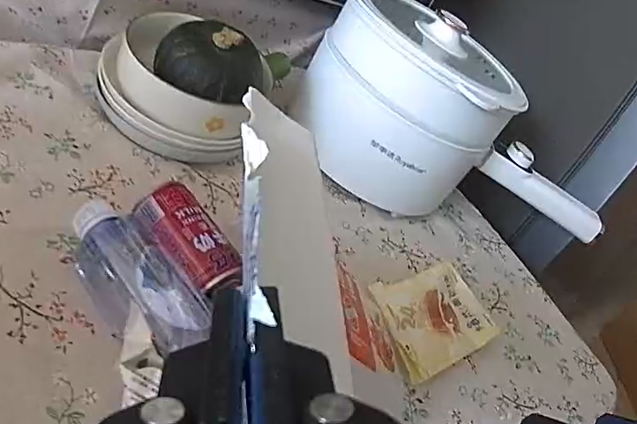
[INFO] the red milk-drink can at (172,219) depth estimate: 37.5 centimetres
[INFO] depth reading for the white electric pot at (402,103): 49.2 centimetres
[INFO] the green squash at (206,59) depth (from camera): 45.5 centimetres
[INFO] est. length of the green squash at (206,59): 10.2 centimetres
